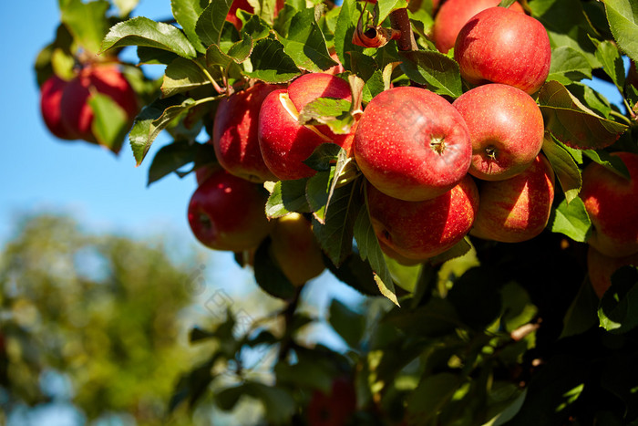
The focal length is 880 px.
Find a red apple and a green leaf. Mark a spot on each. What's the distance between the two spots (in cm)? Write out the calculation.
Red apple: pixel (412, 144), depth ≈ 53.6 cm
Green leaf: pixel (374, 254), depth ≈ 57.8 cm
Difference in the image plane ≈ 7.2 cm
Depth difference = 57.8 − 53.6 = 4.2 cm
Total distance = √(difference in the image plane² + depth difference²) = √(7.2² + 4.2²) = 8.3 cm
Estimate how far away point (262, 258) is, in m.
0.789
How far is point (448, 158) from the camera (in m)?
0.538
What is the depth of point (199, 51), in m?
0.666
